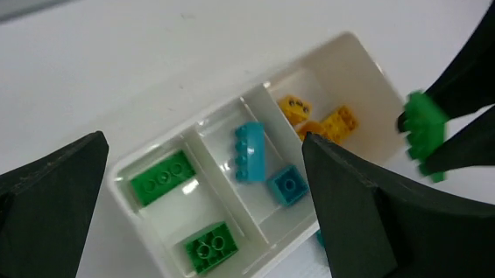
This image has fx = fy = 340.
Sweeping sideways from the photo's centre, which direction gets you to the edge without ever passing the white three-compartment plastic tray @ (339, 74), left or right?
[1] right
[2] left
[2]

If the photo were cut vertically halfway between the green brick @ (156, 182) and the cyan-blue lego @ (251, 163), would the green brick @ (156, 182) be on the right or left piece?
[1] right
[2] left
[2]

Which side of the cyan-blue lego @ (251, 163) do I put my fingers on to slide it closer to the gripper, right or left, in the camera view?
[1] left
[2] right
[2]

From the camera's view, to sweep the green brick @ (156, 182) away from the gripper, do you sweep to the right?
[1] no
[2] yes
[1]

